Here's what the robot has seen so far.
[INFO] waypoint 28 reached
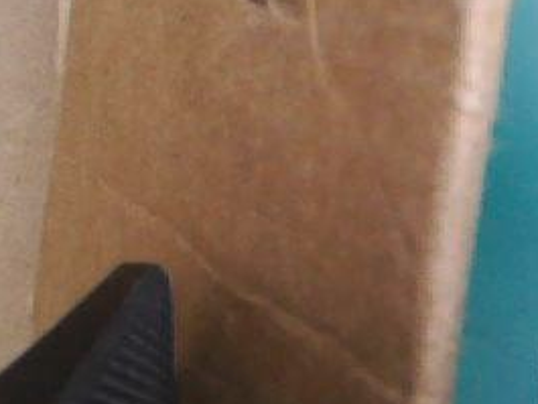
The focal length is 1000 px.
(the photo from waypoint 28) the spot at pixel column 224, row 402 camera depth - 12.3 cm
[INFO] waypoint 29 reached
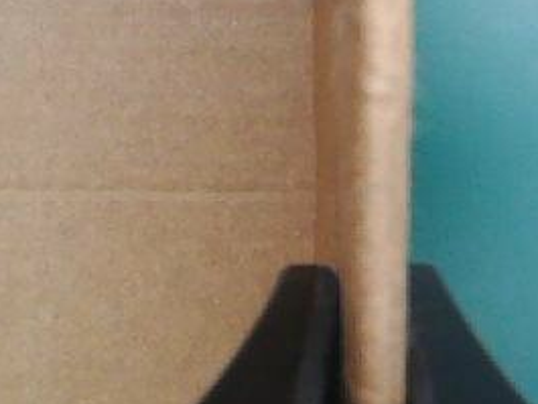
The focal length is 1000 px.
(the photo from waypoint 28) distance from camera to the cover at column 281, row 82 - 11.2 cm
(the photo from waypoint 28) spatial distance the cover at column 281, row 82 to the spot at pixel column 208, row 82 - 1.9 cm
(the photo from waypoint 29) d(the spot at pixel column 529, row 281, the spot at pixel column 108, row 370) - 8.2 cm
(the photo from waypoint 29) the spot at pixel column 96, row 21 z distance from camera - 17.5 cm
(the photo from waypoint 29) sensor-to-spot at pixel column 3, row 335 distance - 19.6 cm
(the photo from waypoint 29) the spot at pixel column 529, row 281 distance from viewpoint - 19.8 cm
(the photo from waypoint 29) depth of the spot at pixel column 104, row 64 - 17.7 cm
